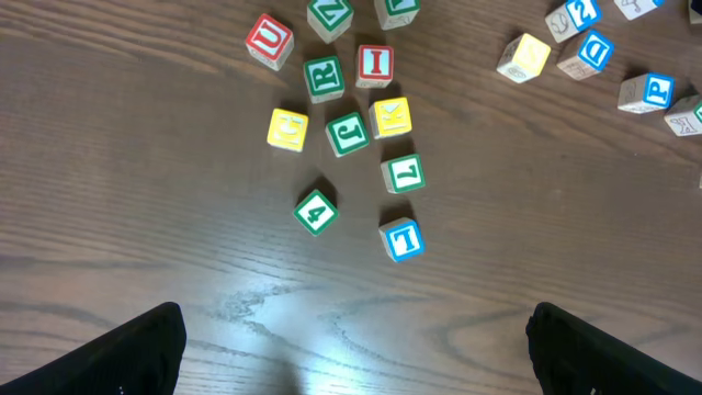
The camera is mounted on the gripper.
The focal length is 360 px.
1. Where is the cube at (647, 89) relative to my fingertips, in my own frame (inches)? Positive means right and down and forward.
11.3, -0.6, 11.2
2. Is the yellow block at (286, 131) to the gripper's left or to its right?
left
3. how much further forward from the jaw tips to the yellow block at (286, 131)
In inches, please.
8.9
